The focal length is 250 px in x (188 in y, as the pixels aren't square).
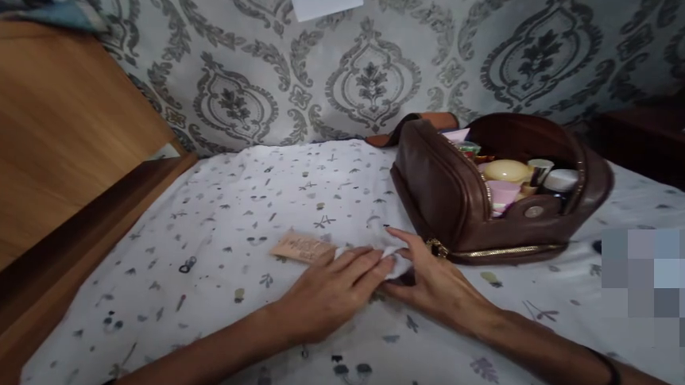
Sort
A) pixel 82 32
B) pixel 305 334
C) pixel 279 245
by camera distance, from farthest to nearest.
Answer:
pixel 82 32
pixel 279 245
pixel 305 334

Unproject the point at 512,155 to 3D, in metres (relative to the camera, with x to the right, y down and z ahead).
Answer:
(0.263, -0.078, 0.420)

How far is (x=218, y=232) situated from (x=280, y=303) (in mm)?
256

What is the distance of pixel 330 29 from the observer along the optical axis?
498 millimetres

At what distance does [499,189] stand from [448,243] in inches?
4.08

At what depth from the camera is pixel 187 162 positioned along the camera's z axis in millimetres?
687

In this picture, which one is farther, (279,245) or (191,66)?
(191,66)

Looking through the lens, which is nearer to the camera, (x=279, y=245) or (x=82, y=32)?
(x=279, y=245)

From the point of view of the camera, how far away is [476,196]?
10.61 inches

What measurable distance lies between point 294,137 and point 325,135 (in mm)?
88

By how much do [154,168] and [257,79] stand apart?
16.65 inches

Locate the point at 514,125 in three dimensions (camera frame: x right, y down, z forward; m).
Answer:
(0.249, -0.130, 0.393)

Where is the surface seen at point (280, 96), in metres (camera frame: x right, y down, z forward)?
(-0.156, -0.313, 0.602)

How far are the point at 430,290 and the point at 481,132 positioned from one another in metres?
0.36

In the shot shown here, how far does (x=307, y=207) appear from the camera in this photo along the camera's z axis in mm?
478

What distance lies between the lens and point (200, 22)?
47.2 cm

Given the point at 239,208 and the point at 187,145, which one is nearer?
the point at 239,208

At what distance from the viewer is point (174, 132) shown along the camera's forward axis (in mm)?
665

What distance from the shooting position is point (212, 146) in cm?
72.8

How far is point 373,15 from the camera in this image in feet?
1.60

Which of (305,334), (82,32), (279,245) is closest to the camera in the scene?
(305,334)

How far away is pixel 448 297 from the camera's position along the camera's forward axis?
0.850 ft

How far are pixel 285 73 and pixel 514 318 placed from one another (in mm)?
668
